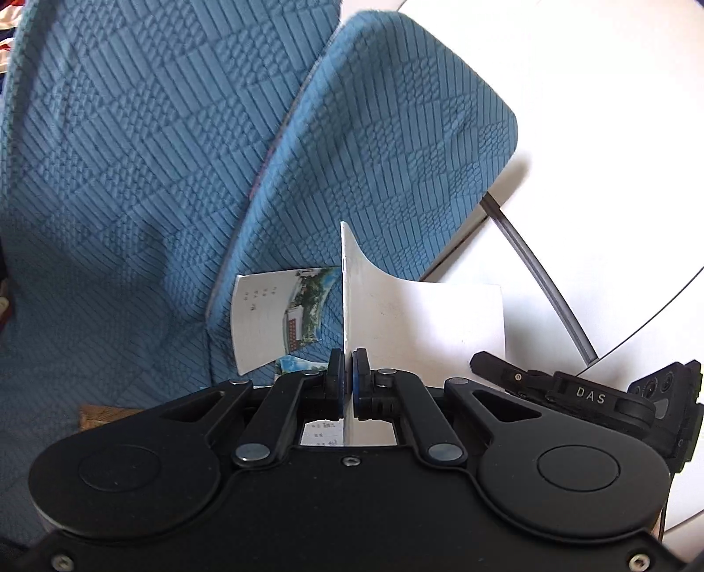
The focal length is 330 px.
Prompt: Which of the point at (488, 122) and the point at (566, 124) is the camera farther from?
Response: Looking at the point at (488, 122) and the point at (566, 124), the one further back is the point at (566, 124).

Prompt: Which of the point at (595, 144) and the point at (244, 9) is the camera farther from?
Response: Looking at the point at (595, 144) and the point at (244, 9), the one further back is the point at (595, 144).

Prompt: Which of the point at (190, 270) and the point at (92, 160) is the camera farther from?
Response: Looking at the point at (190, 270) and the point at (92, 160), the one further back is the point at (190, 270).

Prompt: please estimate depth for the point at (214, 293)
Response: From the viewpoint of this photo, the point at (214, 293) is 454 mm away.

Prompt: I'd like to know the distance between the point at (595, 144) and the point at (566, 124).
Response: A string stretched from the point at (595, 144) to the point at (566, 124) would measure 80 mm.

